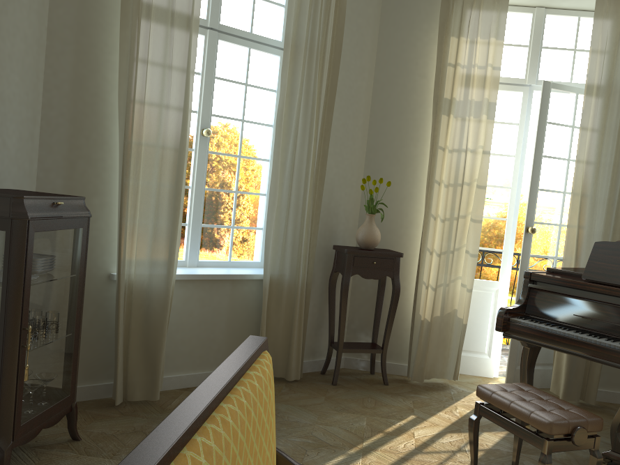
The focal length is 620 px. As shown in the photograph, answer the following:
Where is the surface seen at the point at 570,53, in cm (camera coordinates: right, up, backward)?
(233, 161, -550)

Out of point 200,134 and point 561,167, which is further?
point 561,167

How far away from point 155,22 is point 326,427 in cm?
287

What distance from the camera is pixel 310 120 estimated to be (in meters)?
4.82

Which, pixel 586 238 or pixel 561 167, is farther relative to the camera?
pixel 561 167

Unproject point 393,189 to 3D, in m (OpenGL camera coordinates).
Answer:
(0.74, 0.38, -5.45)

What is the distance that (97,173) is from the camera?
4.07 meters

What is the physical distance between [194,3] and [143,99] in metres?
0.76

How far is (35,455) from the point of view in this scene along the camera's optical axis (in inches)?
130

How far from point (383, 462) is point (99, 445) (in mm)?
1632

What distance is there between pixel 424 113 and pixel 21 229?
3588 mm

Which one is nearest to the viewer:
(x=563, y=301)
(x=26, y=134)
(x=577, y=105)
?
(x=26, y=134)

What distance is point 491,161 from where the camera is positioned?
5630 millimetres

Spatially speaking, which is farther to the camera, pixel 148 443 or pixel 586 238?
pixel 586 238

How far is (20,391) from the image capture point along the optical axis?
2919mm

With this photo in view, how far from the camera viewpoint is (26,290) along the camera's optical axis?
2.88 metres

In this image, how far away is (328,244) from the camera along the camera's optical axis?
5.32m

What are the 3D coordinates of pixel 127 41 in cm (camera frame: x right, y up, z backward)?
(-114, 119, -391)

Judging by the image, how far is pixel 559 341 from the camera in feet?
12.3

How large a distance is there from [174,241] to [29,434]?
150 centimetres

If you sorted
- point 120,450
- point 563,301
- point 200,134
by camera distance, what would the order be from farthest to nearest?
1. point 200,134
2. point 563,301
3. point 120,450

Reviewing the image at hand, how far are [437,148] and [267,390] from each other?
13.1 feet

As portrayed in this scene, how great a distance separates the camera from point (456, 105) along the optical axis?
515 centimetres
